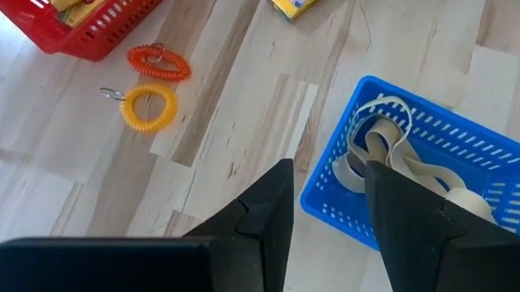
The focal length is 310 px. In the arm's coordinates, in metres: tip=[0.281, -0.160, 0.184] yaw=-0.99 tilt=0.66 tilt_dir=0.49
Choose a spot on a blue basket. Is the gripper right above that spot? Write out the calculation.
Blue basket: at (509, 173)
Spot straight below the gripper: (302, 199)
Error right in the image ~ 0.168 m
Error up in the image ~ 0.023 m
Image right, in the arm's axes = (cos(yaw), sin(yaw)) = (cos(-0.99), sin(-0.99)) = (0.549, -0.836)
Image up, in the arm's axes = (-sin(yaw), cos(yaw)) = (0.836, 0.549)
Move = error right * image right + error up * image up = 0.168 * (0.549, -0.836) + 0.023 * (0.836, 0.549) = (0.111, -0.128) m
Target = tip + move = (0.281, -0.160) + (0.111, -0.128) = (0.392, -0.288) m
Distance to move = sqrt(0.111**2 + (-0.128)**2) = 0.169 m
Lined up (within 0.02 m)? 0.169 >= 0.02, so no
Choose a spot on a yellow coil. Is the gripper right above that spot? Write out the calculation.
Yellow coil: at (140, 125)
Spot straight below the gripper: (302, 199)
Error right in the image ~ -0.149 m
Error up in the image ~ 0.072 m
Image right, in the arm's axes = (cos(yaw), sin(yaw)) = (cos(-0.99), sin(-0.99)) = (0.549, -0.836)
Image up, in the arm's axes = (-sin(yaw), cos(yaw)) = (0.836, 0.549)
Move = error right * image right + error up * image up = -0.149 * (0.549, -0.836) + 0.072 * (0.836, 0.549) = (-0.022, 0.164) m
Target = tip + move = (0.281, -0.160) + (-0.022, 0.164) = (0.259, 0.004) m
Distance to move = sqrt((-0.022)**2 + 0.164**2) = 0.165 m
Lined up (within 0.02 m)? 0.165 >= 0.02, so no
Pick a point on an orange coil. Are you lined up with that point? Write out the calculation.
Orange coil: at (145, 52)
Spot straight below the gripper: (302, 199)
Error right in the image ~ -0.153 m
Error up in the image ~ 0.146 m
Image right, in the arm's axes = (cos(yaw), sin(yaw)) = (cos(-0.99), sin(-0.99)) = (0.549, -0.836)
Image up, in the arm's axes = (-sin(yaw), cos(yaw)) = (0.836, 0.549)
Move = error right * image right + error up * image up = -0.153 * (0.549, -0.836) + 0.146 * (0.836, 0.549) = (0.038, 0.208) m
Target = tip + move = (0.281, -0.160) + (0.038, 0.208) = (0.319, 0.048) m
Distance to move = sqrt(0.038**2 + 0.208**2) = 0.211 m
Lined up (within 0.02 m)? 0.211 >= 0.02, so no
